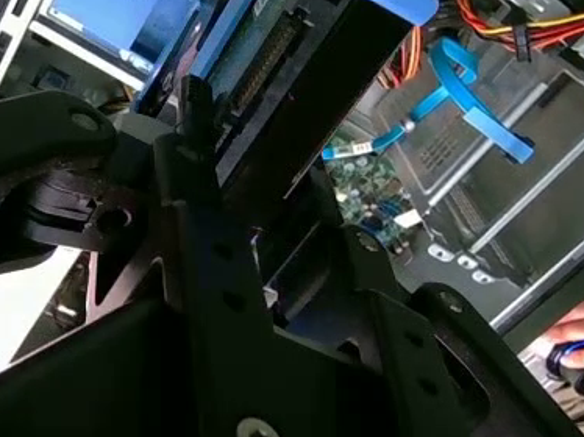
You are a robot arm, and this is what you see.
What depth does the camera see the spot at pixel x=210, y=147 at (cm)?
It's 12.3 cm away.

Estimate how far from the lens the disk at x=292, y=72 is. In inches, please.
5.1 in or so.

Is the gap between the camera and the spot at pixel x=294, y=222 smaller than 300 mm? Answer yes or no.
yes

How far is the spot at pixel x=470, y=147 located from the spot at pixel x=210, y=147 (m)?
I'd say 0.265 m.

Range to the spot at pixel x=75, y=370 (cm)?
It's 7.0 cm away.

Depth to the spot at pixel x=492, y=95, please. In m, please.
Approximately 0.365 m.

